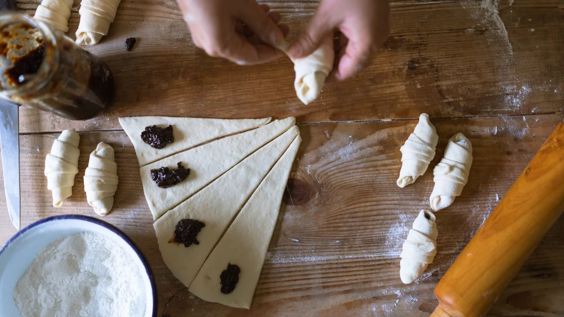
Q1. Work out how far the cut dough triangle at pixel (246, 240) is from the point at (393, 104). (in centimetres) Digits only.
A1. 20.6

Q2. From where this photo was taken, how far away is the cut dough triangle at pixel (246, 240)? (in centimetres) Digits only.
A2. 40.3

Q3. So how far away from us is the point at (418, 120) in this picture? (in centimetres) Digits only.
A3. 41.7

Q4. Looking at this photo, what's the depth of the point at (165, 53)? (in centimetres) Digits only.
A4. 42.9

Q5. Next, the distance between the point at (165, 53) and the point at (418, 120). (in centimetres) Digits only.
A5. 27.6

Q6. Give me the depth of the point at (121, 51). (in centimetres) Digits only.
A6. 43.1

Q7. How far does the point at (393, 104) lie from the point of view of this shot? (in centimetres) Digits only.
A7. 42.0

